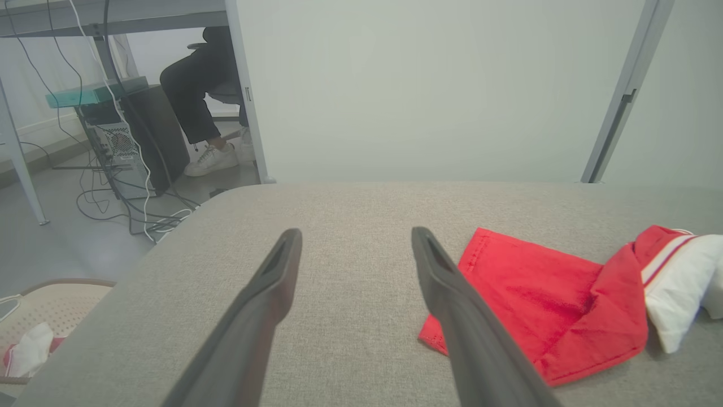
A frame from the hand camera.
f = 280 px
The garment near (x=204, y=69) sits 138 cm from the camera.
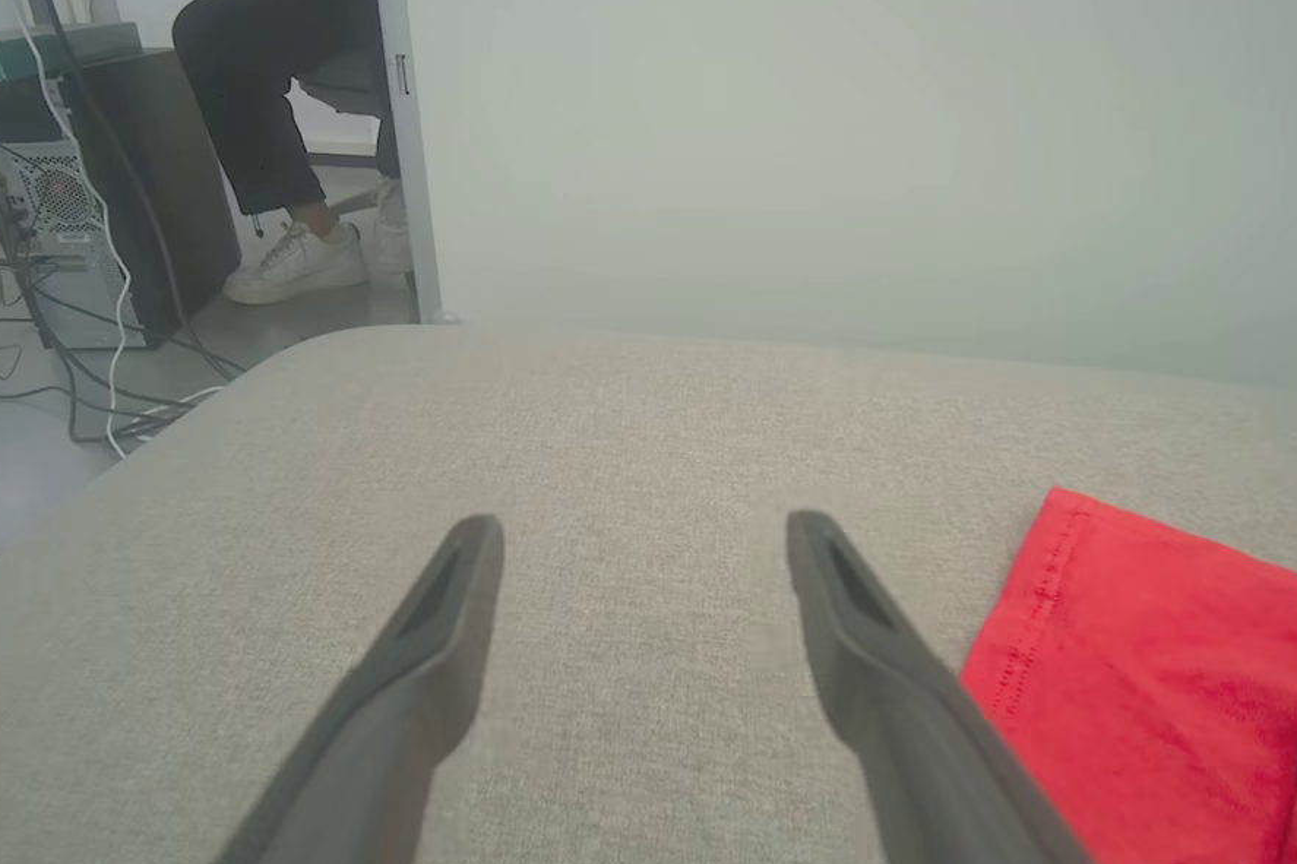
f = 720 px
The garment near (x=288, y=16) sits 131 cm from the camera.
